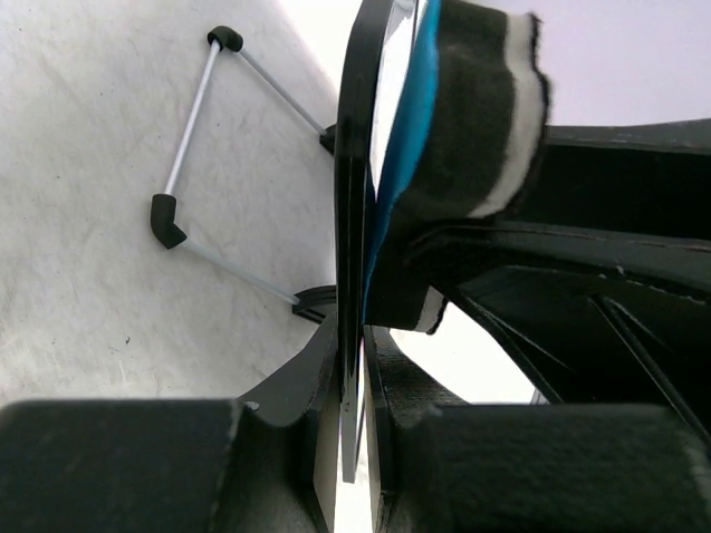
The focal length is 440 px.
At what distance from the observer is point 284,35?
341mm

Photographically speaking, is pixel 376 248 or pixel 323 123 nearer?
pixel 376 248

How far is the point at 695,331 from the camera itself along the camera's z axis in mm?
79

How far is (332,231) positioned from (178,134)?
0.436ft

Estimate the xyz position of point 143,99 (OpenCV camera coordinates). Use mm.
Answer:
(-105, -82, 216)

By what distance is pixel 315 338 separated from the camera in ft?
0.39

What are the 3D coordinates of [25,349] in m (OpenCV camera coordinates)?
(-0.113, 0.029, 0.149)

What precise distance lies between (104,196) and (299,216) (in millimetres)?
133

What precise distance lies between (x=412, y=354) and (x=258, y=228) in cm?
19.5

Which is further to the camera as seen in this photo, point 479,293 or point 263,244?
point 263,244

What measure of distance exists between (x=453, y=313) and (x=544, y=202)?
0.41 meters

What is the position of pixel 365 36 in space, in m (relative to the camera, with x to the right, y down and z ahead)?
(0.002, -0.042, 0.079)

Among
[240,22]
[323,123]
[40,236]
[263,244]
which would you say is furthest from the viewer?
[323,123]

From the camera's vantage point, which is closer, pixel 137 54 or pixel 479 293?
pixel 479 293

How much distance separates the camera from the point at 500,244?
77 mm

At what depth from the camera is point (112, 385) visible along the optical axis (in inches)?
6.68

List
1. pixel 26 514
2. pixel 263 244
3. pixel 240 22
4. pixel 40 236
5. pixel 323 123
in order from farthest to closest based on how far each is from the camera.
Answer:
pixel 323 123 → pixel 240 22 → pixel 263 244 → pixel 40 236 → pixel 26 514

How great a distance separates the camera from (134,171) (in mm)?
202

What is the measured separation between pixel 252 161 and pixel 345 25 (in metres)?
0.25

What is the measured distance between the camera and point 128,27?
0.722 feet

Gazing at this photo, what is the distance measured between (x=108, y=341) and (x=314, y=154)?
21.1 centimetres

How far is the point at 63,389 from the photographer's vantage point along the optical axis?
0.15m

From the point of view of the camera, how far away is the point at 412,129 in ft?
0.23
